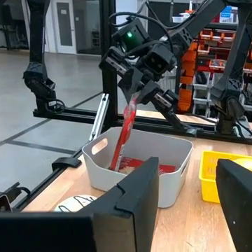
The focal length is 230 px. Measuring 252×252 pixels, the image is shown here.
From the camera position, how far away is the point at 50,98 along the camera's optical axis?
798mm

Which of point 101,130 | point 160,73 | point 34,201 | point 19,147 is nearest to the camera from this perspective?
point 34,201

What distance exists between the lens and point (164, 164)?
0.510m

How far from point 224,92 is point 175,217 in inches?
14.78

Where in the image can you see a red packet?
(122, 137)

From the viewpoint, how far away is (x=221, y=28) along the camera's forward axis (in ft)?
6.612

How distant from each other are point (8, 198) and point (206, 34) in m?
2.253

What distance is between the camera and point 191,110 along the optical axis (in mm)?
2564

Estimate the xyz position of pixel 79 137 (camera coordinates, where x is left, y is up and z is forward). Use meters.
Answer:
(0.484, -0.124, 2.543)

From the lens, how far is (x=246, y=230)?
0.069 meters

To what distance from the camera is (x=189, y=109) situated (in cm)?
256.9

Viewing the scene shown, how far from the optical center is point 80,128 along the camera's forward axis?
2790 millimetres

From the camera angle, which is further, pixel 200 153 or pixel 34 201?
pixel 200 153

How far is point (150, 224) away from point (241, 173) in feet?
0.127

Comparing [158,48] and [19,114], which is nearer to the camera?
[158,48]

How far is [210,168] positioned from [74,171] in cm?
29.6

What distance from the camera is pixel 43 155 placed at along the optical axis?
86.38 inches

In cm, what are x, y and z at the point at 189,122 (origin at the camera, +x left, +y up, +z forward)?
(-21.4, 1.3, 73.1)
